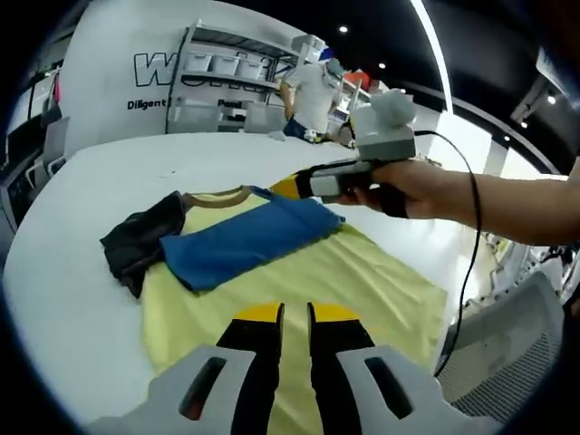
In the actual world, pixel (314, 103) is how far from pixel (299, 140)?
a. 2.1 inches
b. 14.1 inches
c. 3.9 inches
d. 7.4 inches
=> b
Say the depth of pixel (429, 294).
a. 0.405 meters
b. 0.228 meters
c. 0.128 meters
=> b
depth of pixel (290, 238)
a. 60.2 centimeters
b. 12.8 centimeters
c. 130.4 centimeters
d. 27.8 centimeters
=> d
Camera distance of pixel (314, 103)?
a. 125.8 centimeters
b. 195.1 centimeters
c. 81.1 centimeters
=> a
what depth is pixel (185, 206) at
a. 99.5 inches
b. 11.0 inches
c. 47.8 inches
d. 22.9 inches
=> b
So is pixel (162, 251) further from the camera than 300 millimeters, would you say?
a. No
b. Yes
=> a
